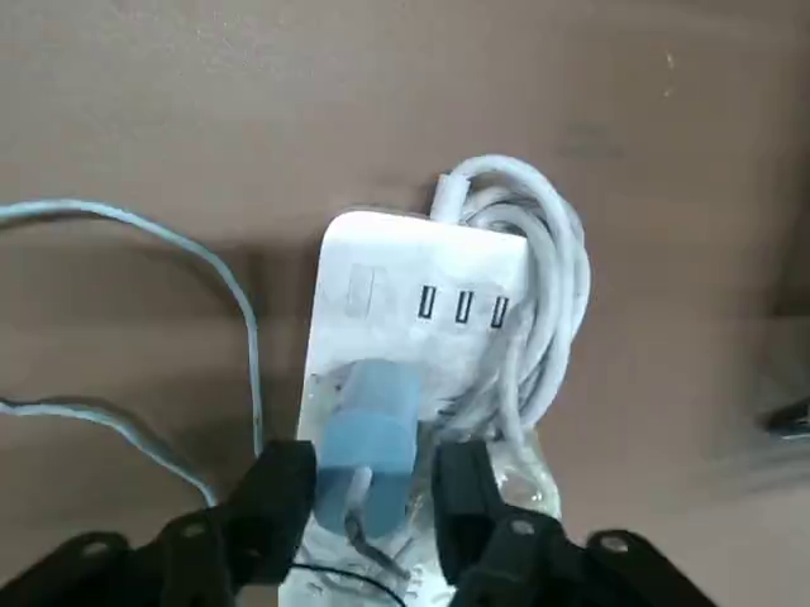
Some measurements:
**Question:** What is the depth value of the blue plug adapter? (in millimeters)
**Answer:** The depth is 134mm.

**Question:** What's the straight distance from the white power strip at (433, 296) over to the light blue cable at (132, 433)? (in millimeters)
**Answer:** 129mm or so.

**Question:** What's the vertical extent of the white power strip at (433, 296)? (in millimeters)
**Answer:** It's 44mm tall.

